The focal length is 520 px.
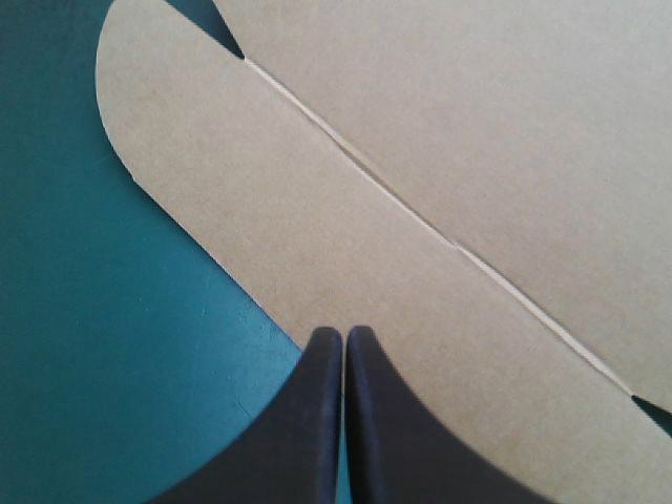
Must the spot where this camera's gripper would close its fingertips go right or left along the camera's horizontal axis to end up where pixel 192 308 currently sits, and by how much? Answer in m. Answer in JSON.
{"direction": "left", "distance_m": 0.082}

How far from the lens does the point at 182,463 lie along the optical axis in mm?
269

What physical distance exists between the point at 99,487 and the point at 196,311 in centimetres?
9.9

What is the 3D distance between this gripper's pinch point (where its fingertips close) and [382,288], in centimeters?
17.2

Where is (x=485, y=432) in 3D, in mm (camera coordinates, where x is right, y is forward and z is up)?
(76, 265, -104)

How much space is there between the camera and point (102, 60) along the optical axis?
0.345 meters

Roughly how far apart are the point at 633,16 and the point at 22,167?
0.400 metres

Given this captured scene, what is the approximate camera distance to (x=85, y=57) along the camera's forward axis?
35.1 centimetres

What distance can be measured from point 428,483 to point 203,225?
263 mm

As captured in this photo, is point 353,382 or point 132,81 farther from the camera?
point 132,81

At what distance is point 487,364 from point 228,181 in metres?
0.181

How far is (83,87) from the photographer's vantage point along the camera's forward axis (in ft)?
1.127

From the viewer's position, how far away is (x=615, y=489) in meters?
0.254

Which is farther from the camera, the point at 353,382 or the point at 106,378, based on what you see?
the point at 106,378

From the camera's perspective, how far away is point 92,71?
347 millimetres

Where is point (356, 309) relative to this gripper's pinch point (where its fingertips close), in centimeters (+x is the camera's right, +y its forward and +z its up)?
(1.1, 16.7, -1.3)

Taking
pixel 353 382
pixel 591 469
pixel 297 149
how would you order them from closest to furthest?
pixel 353 382 → pixel 591 469 → pixel 297 149

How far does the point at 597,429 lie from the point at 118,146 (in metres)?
0.314

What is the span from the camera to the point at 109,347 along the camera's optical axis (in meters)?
0.290

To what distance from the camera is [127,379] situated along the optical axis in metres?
0.284

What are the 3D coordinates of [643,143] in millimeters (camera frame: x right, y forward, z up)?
(182, 309, 50)

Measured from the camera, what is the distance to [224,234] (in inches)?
12.02

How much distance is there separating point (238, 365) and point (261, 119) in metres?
0.150

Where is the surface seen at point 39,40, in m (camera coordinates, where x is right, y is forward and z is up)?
(-0.202, 0.358, 0.128)

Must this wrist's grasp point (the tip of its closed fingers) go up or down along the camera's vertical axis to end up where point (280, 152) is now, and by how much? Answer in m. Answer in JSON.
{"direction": "up", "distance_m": 0.078}

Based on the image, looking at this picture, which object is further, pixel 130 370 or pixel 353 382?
pixel 130 370

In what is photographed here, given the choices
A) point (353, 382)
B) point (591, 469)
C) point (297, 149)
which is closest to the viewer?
point (353, 382)
